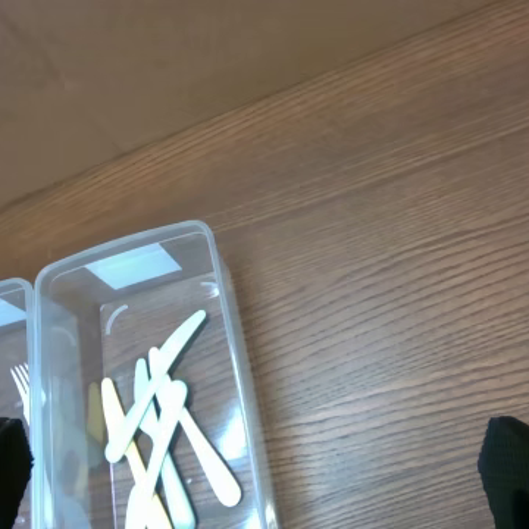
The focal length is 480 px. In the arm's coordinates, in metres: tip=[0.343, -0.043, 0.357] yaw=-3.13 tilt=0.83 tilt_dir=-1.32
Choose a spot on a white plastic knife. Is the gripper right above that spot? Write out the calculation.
White plastic knife: pixel (185, 331)
Spot straight below the gripper: (351, 445)
Error right in the picture ≈ -0.162 m
Error up in the picture ≈ 0.110 m
Picture right, in the arm's axes = (cos(yaw), sin(yaw)) = (cos(-3.13), sin(-3.13)) = (-1.000, -0.012)
Picture up, in the arm's axes = (-sin(yaw), cos(yaw)) = (0.012, -1.000)
Move = error right × picture right + error up × picture up = -0.162 × (-1.000, -0.012) + 0.110 × (0.012, -1.000) = (0.163, -0.108) m
New position = tip + move = (0.343, -0.043) + (0.163, -0.108) = (0.506, -0.151) m
Length of the move = √(0.163² + (-0.108)²) = 0.196 m
Lined up (within 0.02 m)? 0.196 ≥ 0.02, so no
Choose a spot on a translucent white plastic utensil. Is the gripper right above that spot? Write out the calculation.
Translucent white plastic utensil: pixel (180, 504)
Spot straight below the gripper: (351, 445)
Error right in the picture ≈ -0.159 m
Error up in the picture ≈ -0.053 m
Picture right, in the arm's axes = (cos(yaw), sin(yaw)) = (cos(-3.13), sin(-3.13)) = (-1.000, -0.012)
Picture up, in the arm's axes = (-sin(yaw), cos(yaw)) = (0.012, -1.000)
Move = error right × picture right + error up × picture up = -0.159 × (-1.000, -0.012) + (-0.053) × (0.012, -1.000) = (0.158, 0.055) m
New position = tip + move = (0.343, -0.043) + (0.158, 0.055) = (0.501, 0.012) m
Length of the move = √(0.158² + 0.055²) = 0.167 m
Lined up (within 0.02 m)? 0.167 ≥ 0.02, so no
